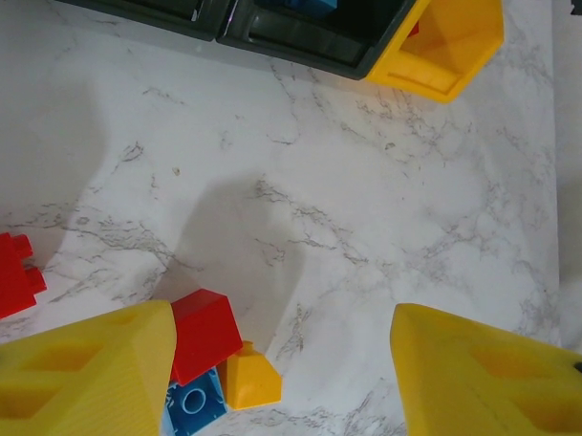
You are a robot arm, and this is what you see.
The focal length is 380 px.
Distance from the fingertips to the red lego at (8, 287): 0.12 m.
